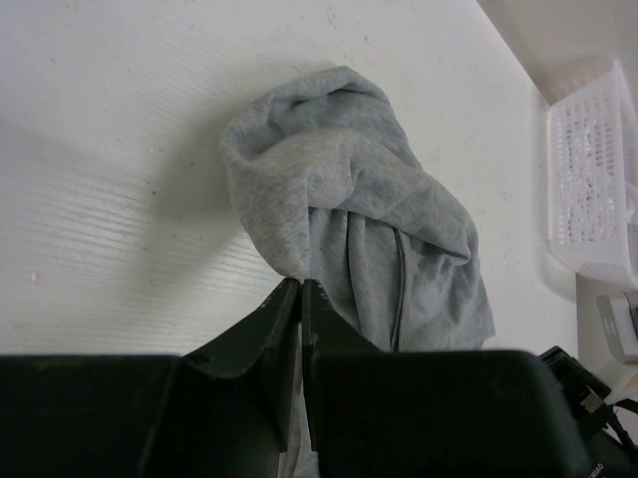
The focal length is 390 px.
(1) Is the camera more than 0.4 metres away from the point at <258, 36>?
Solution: no
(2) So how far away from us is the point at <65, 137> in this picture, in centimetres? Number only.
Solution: 17.7
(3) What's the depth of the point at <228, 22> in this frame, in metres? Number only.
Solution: 0.242
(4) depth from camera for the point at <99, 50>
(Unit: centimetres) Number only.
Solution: 18.9
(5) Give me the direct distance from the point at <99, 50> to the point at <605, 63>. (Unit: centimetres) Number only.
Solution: 74.4
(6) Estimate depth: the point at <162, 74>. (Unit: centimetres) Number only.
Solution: 21.0
